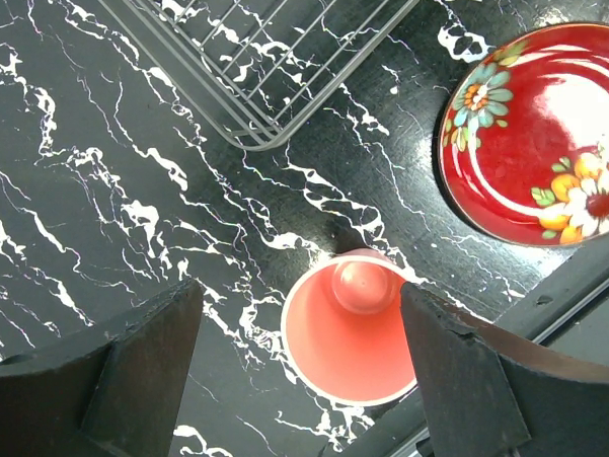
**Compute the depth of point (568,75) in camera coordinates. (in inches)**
11.3 inches

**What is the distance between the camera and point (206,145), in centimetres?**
36.0 centimetres

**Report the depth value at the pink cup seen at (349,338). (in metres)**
0.297 metres

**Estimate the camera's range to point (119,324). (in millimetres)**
95 millimetres

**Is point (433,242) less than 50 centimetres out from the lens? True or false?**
true

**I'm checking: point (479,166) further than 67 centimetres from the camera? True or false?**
false

